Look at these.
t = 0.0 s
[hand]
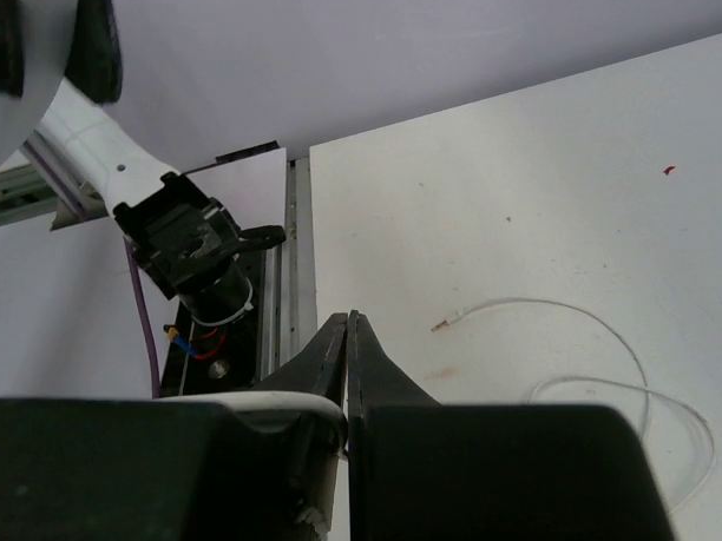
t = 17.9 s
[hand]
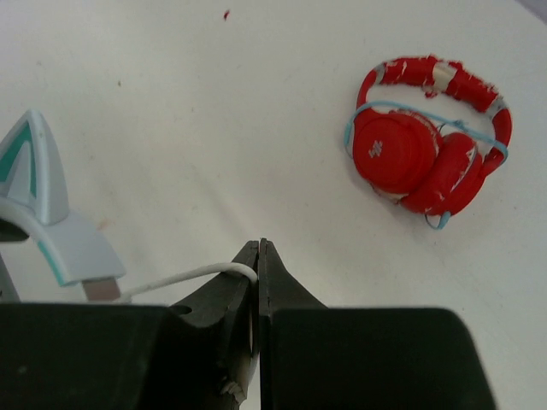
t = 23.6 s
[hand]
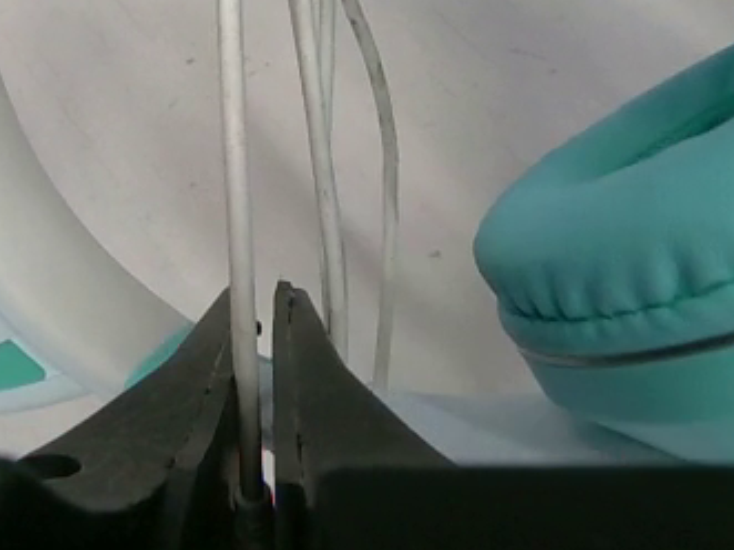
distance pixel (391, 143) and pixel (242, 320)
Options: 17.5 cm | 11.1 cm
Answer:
17.5 cm
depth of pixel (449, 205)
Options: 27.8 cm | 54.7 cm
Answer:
27.8 cm
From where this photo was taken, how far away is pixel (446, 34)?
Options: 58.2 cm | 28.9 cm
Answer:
28.9 cm
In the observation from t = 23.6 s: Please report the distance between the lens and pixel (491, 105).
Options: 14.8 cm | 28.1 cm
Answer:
28.1 cm
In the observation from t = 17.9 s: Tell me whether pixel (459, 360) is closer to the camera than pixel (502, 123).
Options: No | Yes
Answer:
Yes
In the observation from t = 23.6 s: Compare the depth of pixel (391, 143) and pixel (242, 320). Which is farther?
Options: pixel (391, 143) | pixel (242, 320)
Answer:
pixel (391, 143)
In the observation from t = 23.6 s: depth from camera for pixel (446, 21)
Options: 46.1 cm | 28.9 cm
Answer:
28.9 cm
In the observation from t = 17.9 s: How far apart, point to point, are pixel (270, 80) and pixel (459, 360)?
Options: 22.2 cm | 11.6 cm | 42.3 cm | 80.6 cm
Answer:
42.3 cm
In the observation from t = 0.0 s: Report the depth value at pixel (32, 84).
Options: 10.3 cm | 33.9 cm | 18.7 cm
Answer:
10.3 cm
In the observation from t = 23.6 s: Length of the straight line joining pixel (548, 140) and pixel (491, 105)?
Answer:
2.2 cm
